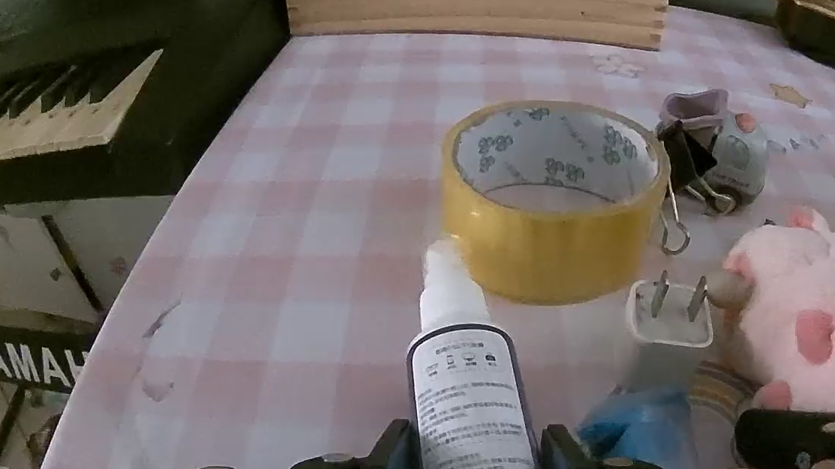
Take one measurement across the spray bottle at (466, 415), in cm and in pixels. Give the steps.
Actual span ≈ 2.8 cm
Edge pixels: (416, 422), (525, 408)
Span in pixels = √((525 − 416)² + (422 − 408)²) = 110 px
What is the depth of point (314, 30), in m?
0.384
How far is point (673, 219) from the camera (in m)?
0.250
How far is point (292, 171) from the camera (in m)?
0.267
